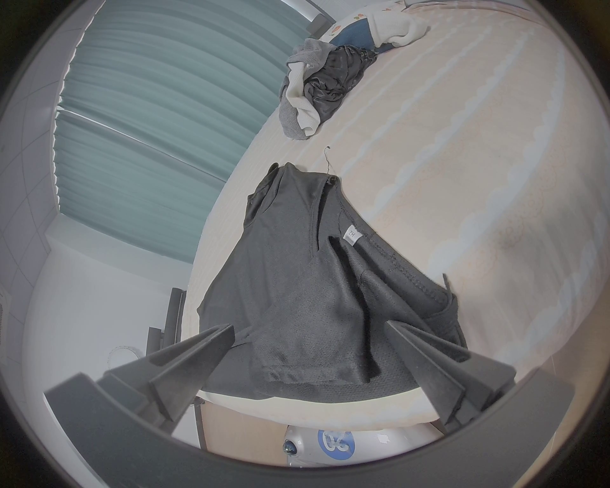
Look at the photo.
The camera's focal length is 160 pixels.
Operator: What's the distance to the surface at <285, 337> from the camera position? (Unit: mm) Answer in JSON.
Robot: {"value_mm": 148}
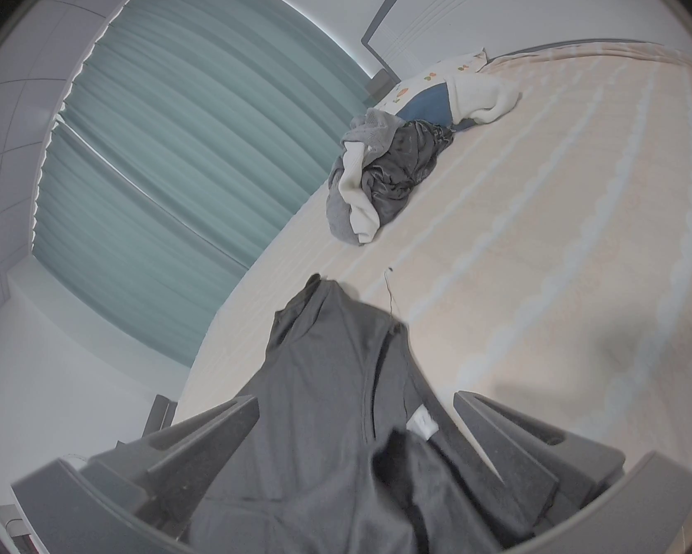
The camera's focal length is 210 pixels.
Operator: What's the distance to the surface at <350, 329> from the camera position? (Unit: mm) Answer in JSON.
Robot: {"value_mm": 226}
